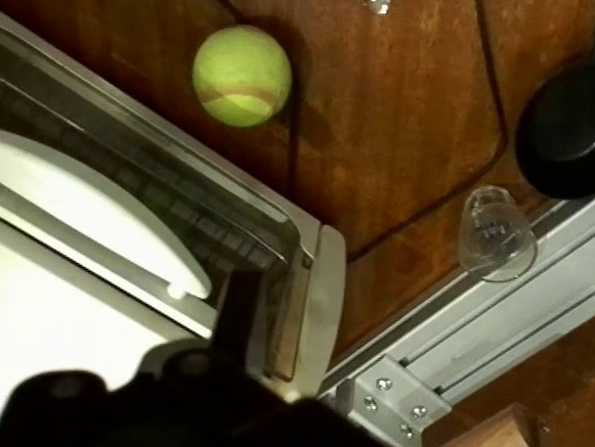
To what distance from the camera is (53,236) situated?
1.109 ft

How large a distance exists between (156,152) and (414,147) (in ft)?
0.59

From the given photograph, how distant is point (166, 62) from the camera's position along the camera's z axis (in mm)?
498

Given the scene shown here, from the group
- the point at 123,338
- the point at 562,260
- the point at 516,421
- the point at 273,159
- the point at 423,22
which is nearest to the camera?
the point at 123,338

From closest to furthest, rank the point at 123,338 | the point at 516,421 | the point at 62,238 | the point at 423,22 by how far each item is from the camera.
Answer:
the point at 62,238 < the point at 123,338 < the point at 516,421 < the point at 423,22

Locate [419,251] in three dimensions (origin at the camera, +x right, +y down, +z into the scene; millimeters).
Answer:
(95, 22, 553)

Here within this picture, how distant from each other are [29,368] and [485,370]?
1.096 ft

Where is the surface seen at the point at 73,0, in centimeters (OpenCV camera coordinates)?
(-14.9, -14.9, 48.4)

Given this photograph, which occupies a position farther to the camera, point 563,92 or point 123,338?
point 563,92

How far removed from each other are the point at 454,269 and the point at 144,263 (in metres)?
0.29

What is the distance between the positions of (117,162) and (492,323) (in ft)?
0.96

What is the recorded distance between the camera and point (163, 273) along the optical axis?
0.35 meters

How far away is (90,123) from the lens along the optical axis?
477 millimetres

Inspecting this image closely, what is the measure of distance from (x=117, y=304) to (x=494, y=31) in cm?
29.0

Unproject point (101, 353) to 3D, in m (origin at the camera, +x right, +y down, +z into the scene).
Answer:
(-0.100, 0.067, 0.370)

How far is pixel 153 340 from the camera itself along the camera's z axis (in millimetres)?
362

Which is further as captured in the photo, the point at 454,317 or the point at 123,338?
the point at 454,317

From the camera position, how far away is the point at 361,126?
19.87 inches

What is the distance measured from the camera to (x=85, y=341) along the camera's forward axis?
0.37 metres

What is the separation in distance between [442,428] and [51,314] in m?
0.37

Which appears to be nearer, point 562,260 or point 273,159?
point 562,260

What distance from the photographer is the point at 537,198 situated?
1.681 ft

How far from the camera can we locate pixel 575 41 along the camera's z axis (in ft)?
1.50
